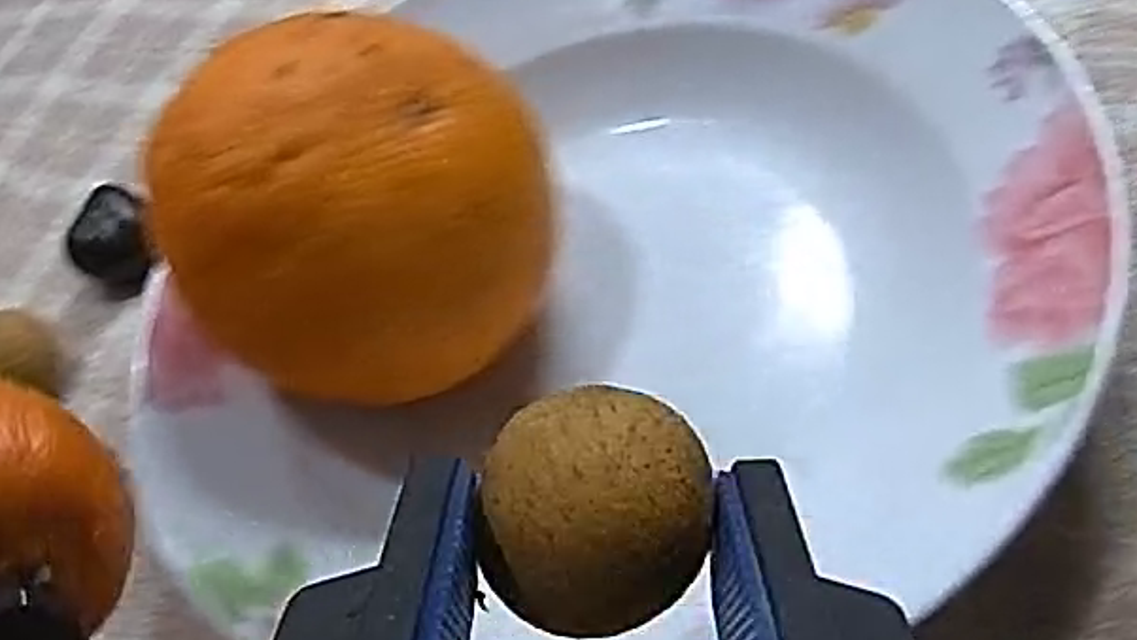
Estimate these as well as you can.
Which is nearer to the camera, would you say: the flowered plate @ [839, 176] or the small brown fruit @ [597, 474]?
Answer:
small brown fruit
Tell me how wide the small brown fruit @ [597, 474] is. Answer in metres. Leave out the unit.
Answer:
0.023
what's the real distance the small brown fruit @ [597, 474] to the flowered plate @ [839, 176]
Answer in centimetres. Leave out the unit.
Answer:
12.1
